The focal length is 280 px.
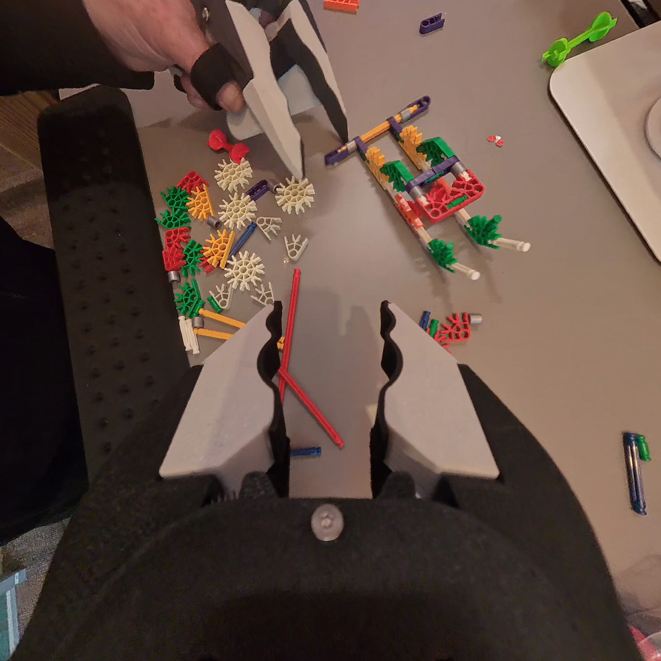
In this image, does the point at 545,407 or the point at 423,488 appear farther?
the point at 545,407

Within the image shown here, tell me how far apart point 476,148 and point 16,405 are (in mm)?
444

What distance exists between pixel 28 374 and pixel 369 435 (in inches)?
11.05

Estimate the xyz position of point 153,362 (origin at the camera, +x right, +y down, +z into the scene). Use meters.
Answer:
(-0.153, 0.027, 0.240)

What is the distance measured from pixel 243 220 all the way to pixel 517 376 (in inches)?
11.16

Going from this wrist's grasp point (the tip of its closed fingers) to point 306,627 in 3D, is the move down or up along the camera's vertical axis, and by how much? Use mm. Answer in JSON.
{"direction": "down", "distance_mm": 56}

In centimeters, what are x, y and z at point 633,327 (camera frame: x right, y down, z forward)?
(24.3, -0.2, 22.2)

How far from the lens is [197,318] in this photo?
0.254m

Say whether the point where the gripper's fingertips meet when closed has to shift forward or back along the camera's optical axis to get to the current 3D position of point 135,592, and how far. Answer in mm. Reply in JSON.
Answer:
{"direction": "back", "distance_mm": 111}

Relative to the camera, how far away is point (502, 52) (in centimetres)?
27.3

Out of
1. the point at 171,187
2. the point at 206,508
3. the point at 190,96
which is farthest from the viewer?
the point at 171,187

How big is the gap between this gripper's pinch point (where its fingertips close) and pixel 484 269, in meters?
0.166

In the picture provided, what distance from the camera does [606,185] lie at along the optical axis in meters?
0.242

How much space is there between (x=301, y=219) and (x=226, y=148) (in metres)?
0.109

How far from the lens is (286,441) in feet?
0.768

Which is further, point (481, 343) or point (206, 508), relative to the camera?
point (481, 343)

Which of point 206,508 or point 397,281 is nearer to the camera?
point 206,508

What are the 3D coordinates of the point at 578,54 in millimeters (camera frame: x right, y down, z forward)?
(237, -264, 265)

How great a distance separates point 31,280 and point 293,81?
29.5 centimetres

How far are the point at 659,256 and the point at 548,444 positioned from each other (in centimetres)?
17.7

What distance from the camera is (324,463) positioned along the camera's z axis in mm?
231

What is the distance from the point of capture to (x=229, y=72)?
19.2 centimetres

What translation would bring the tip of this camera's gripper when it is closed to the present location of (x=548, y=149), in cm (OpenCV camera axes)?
(19.8, -15.0, 10.0)

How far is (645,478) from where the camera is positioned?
0.672ft

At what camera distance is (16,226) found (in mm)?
1495

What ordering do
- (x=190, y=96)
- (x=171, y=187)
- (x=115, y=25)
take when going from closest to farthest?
(x=115, y=25), (x=190, y=96), (x=171, y=187)

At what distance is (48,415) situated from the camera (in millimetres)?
230
